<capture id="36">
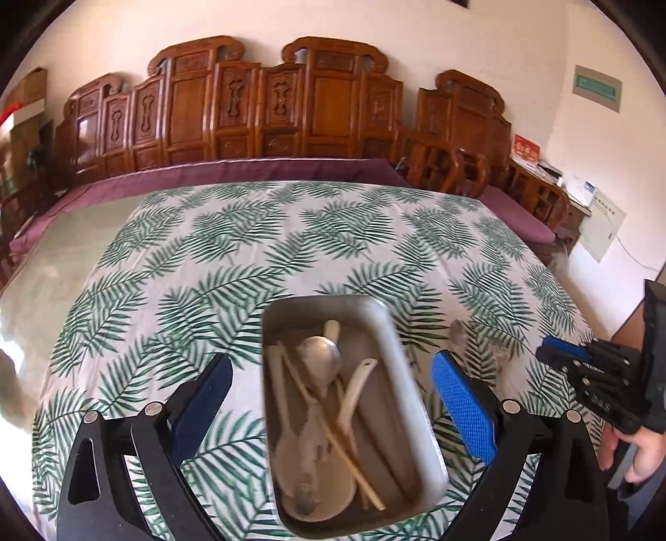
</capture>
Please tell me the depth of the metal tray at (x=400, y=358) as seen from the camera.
Approximately 0.215 m

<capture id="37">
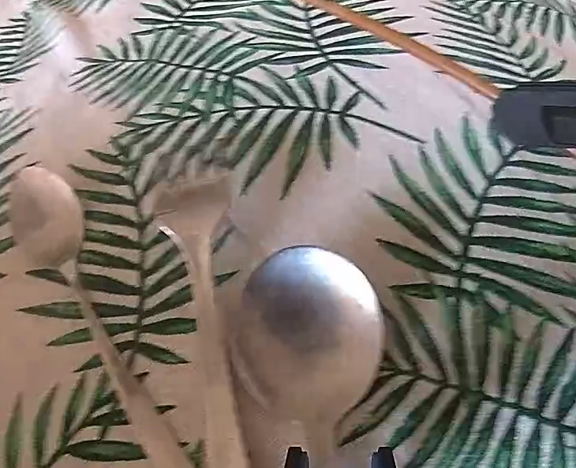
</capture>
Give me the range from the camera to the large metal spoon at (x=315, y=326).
Approximately 0.142 m

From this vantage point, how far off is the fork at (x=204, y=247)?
Approximately 0.165 m

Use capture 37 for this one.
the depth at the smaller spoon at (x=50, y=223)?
Approximately 0.175 m

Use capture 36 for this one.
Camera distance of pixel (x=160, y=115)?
Approximately 0.845 m

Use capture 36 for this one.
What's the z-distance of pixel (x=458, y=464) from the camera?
Approximately 0.180 m

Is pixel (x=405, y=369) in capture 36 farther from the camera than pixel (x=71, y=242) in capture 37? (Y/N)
Y

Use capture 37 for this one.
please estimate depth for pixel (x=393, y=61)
Approximately 0.223 m

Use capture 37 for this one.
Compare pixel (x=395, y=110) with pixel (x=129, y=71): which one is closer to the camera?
Pixel (x=395, y=110)

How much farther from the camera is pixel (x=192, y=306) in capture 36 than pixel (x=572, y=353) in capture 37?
0.146 m

